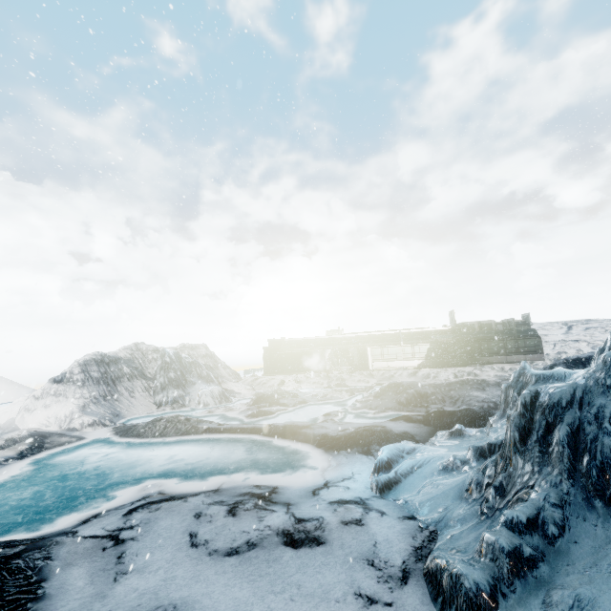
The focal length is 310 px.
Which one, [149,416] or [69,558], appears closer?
[69,558]

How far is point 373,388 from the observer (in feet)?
97.0

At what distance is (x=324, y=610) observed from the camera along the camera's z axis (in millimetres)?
5031

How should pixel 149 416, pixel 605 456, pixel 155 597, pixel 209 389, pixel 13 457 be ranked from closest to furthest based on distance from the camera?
pixel 605 456, pixel 155 597, pixel 13 457, pixel 149 416, pixel 209 389

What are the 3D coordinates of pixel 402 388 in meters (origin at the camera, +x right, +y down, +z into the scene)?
(6.85, 5.84, 21.61)

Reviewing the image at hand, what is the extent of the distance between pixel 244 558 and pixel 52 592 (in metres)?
3.64

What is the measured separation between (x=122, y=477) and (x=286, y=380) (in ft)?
75.9

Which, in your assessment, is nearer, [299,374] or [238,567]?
[238,567]

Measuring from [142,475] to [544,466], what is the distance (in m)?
13.5

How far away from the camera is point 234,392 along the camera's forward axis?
3159 centimetres

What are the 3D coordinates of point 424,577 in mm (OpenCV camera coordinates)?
(2134, 4876, 5484)

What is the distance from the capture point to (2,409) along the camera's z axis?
24.8 m

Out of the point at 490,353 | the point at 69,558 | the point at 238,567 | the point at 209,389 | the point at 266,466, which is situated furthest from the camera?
the point at 490,353

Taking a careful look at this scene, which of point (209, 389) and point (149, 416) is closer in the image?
point (149, 416)

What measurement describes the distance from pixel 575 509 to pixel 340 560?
4171 millimetres

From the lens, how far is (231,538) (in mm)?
6926

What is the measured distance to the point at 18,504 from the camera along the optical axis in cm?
1065

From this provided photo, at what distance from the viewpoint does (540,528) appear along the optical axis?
462 cm

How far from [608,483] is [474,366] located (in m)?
34.5

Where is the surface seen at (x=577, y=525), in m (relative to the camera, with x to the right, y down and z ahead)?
(3.96, 3.20, 4.45)

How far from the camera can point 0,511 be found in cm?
1026

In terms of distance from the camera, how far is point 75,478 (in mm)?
12531

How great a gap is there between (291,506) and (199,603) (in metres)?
3.19
